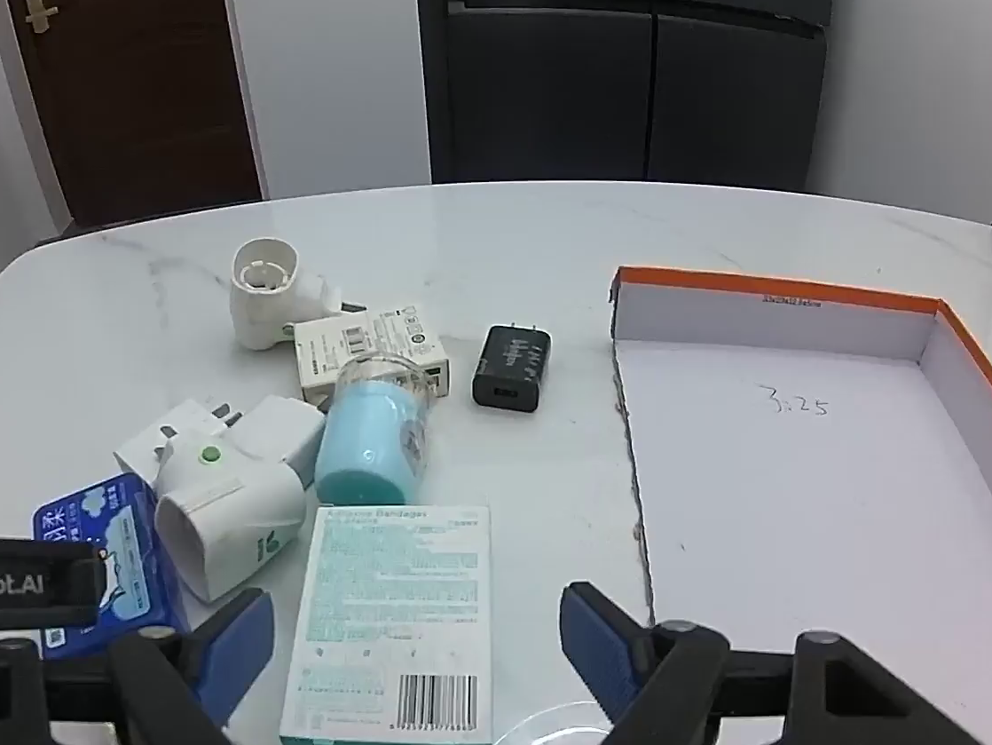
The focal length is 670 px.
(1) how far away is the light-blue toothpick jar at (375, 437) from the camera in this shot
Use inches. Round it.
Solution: Its depth is about 11 inches.
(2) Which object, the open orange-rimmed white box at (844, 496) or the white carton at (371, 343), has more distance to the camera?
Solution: The white carton is farther.
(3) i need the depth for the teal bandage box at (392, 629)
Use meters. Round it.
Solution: Looks like 0.22 meters.
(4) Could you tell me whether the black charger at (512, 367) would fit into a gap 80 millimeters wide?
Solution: Yep.
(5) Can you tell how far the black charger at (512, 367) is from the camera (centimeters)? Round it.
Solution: 33 centimeters from the camera.
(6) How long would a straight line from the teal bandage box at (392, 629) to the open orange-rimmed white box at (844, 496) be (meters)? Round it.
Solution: 0.23 meters or so.
